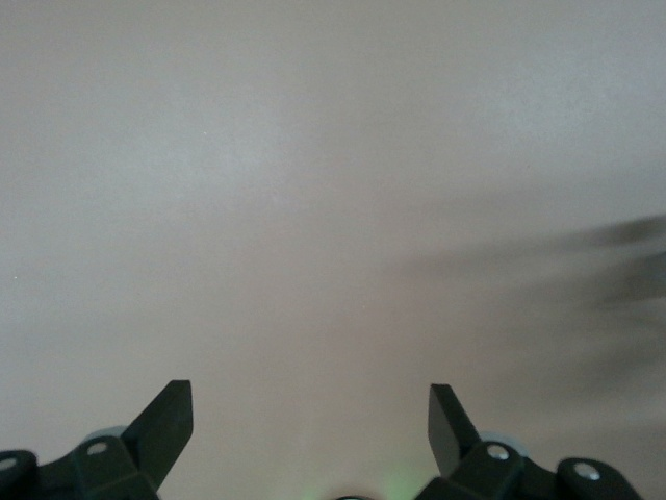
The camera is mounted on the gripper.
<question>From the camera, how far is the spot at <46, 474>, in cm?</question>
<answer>10.1</answer>
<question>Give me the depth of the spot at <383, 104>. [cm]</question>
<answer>56.4</answer>
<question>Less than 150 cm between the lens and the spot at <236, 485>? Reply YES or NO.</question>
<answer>YES</answer>
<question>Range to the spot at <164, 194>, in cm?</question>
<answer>59.6</answer>
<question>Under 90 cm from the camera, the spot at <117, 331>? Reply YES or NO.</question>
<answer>YES</answer>
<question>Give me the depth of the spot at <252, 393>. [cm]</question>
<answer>65.4</answer>
